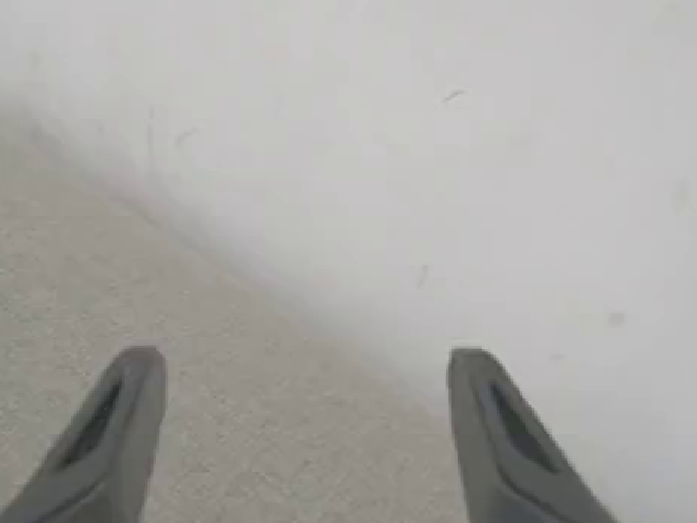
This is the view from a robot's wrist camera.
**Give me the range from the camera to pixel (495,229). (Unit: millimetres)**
479 millimetres.

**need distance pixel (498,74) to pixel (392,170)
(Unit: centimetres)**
10.1 centimetres.

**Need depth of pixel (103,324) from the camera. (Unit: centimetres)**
37.4 centimetres.

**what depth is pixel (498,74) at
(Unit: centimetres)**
43.4 centimetres.

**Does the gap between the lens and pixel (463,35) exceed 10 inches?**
Yes.

